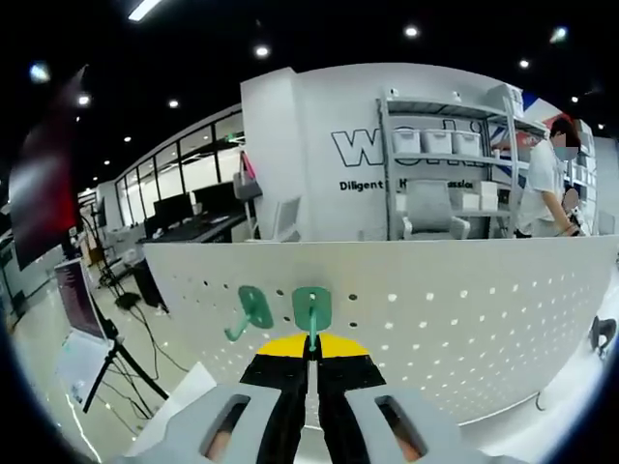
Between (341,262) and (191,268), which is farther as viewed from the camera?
(191,268)

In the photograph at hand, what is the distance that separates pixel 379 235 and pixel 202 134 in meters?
3.610

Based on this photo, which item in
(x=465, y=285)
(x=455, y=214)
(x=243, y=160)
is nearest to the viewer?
(x=465, y=285)

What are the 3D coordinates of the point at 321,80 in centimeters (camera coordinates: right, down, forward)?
(11.3, -203.8, 204.4)

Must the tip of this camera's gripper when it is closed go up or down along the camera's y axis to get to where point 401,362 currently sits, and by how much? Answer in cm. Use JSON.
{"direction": "down", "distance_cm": 5.0}

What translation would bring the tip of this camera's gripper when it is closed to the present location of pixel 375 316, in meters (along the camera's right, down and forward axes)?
(0.032, -0.002, 0.002)

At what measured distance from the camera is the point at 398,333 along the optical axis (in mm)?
130

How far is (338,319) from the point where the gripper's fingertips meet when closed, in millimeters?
13

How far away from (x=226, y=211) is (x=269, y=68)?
2217 millimetres

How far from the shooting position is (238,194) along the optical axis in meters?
2.303

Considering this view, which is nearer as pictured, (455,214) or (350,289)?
(350,289)

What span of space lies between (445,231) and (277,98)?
2377mm

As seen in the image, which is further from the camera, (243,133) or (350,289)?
(243,133)

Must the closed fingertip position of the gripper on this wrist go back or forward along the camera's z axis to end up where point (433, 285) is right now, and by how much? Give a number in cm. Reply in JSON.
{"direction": "back", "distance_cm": 1.8}

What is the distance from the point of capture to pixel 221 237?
6.953 feet

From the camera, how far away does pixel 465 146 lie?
4.592 ft

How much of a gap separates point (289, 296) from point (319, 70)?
2917mm

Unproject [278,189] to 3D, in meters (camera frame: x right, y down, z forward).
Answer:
(-0.416, -0.594, 2.384)

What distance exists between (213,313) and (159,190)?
5.288m

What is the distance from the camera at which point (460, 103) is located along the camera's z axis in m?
1.290

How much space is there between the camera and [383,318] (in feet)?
0.421

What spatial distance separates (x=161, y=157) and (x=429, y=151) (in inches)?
202.65

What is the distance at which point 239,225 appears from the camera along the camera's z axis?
8.136 feet

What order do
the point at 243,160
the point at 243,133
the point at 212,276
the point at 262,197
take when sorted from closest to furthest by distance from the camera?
the point at 212,276 → the point at 243,160 → the point at 262,197 → the point at 243,133

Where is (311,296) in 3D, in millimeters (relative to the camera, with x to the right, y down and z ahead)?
(-1, 38, 133)

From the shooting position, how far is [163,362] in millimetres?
1141

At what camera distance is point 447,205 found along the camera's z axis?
63.17 inches
